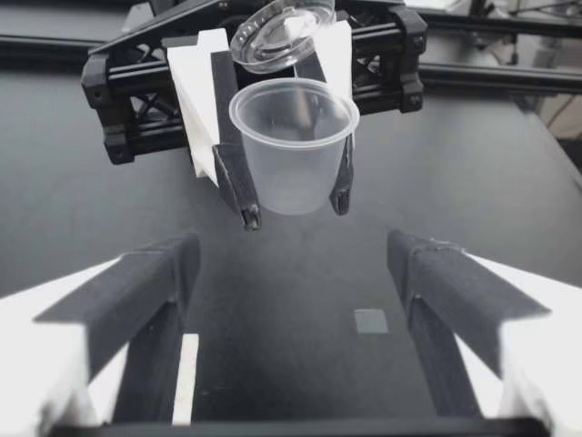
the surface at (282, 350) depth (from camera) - 32.0 cm
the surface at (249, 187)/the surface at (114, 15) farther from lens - The surface at (114, 15)
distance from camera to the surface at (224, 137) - 22.1 cm
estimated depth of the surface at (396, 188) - 44.6 cm
